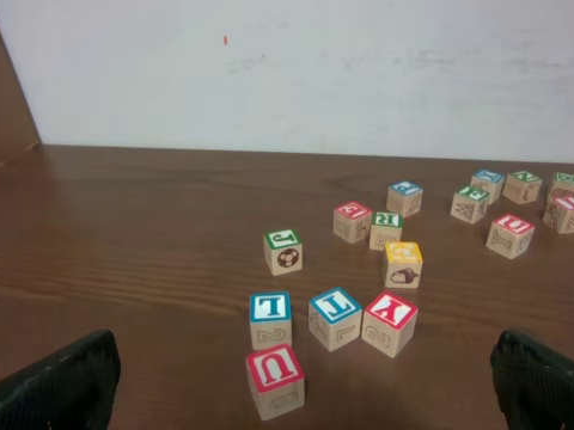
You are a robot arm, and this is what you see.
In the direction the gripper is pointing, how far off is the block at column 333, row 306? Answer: 6.4 in
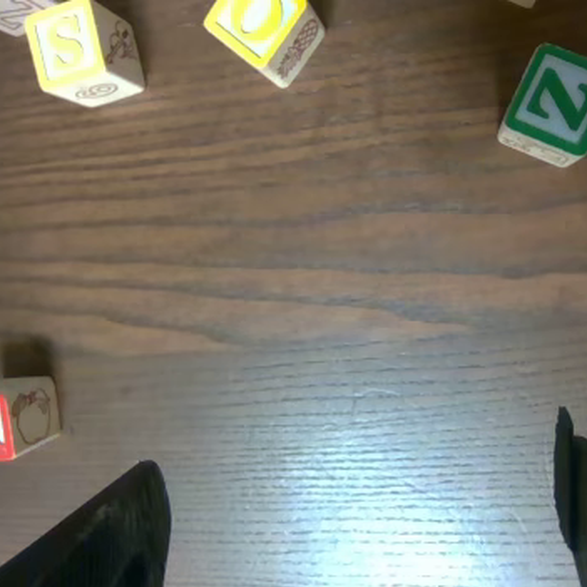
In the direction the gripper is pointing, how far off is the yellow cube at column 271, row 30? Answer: 5.7 in
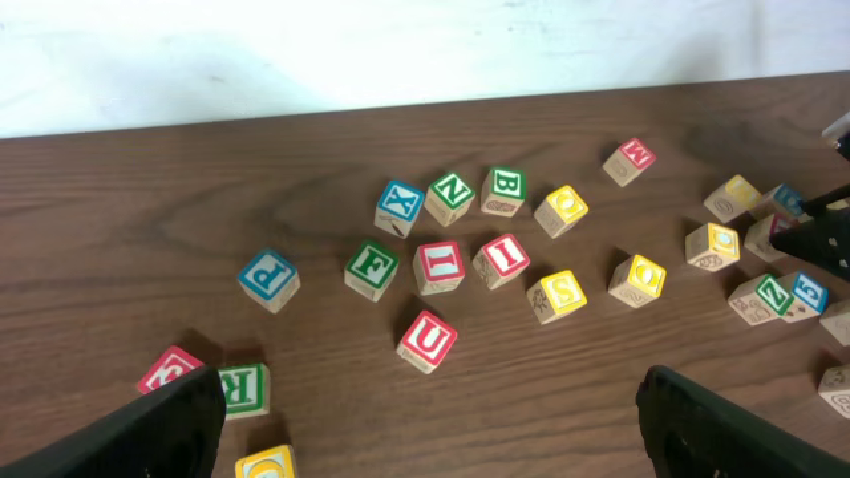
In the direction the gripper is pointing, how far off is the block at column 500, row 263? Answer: 8.7 in
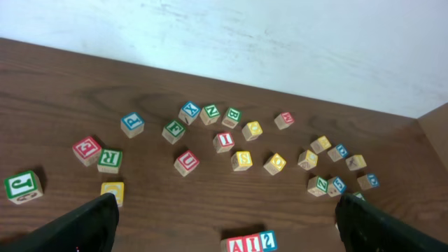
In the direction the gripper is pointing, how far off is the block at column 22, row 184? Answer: 6.4 in
